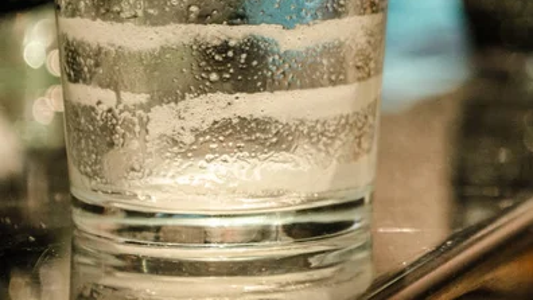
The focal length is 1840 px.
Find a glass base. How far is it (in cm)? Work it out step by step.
Pixel: (229, 230)
Opposite edges: (73, 222), (366, 233)
Size in pixels = sqrt((366 - 73)^2 + (233 - 222)^2) = 293 px
Real size: about 6.0 cm
Distance from the camera = focal length * real size / size in pixels = 1840 * 6.0 / 293 = 37.7 cm
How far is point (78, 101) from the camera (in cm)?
38.6
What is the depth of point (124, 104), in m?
0.37
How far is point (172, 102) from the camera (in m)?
0.37
